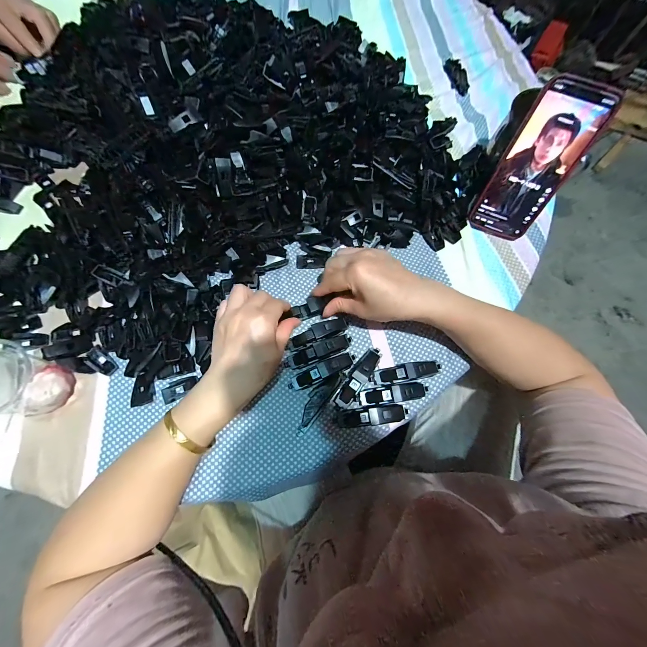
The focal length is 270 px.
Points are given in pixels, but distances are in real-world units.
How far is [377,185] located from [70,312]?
41.5cm

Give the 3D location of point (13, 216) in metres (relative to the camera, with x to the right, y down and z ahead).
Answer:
(-0.425, -0.147, 0.376)

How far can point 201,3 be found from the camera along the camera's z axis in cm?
40.7

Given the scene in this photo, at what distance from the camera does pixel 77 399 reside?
0.998ft

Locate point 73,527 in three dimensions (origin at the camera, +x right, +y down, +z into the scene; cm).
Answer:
(-21.1, 17.2, 23.2)

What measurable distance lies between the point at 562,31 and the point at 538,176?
246.0 cm

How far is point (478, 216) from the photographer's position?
37.5 centimetres

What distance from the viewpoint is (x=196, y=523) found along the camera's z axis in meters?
0.762

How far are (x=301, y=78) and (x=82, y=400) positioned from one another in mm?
476

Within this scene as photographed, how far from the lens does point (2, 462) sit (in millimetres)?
284

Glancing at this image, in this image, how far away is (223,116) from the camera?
34.1 centimetres

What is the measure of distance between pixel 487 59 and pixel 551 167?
0.334m

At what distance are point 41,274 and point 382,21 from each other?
27.75 inches

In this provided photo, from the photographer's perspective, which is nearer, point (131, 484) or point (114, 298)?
point (131, 484)

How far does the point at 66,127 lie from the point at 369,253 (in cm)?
49.3

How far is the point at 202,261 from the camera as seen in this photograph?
336 millimetres

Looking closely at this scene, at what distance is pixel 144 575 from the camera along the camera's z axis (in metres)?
0.217

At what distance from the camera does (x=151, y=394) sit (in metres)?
0.310

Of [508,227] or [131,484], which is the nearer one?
[131,484]

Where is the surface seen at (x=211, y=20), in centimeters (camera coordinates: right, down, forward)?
(-16.5, -44.5, 40.3)

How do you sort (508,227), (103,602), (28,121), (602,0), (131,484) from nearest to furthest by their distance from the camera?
(103,602) → (131,484) → (508,227) → (28,121) → (602,0)

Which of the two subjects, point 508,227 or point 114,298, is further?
point 508,227

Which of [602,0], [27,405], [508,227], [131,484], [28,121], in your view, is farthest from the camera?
[602,0]
